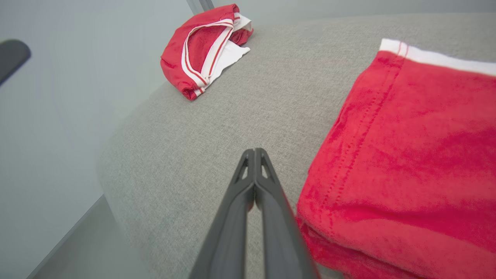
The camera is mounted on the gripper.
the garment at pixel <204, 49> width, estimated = 0.191 m
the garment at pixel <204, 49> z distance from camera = 0.361 m
